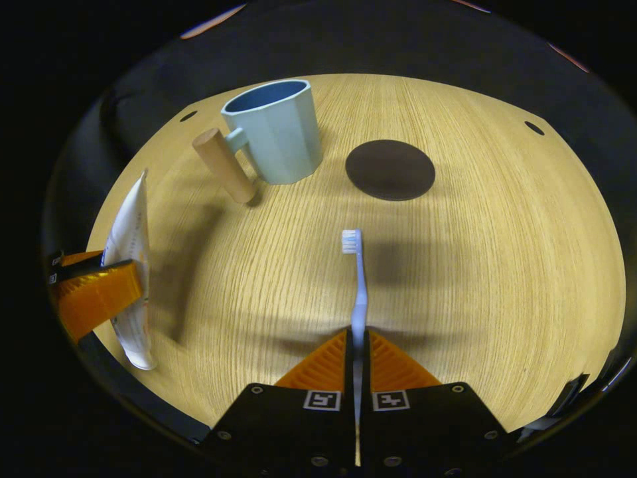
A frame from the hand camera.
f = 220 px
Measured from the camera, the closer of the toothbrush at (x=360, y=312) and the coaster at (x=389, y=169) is the toothbrush.
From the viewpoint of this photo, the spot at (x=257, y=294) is 17.2 cm away.
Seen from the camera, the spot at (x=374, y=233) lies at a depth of 17.9 cm.
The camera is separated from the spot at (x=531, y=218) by 15.1 cm.
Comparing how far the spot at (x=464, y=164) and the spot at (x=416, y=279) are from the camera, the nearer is the spot at (x=416, y=279).
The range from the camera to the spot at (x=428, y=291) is 14.8 cm.
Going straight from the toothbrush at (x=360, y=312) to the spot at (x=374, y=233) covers 7.7 cm.
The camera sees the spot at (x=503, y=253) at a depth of 14.5 cm.
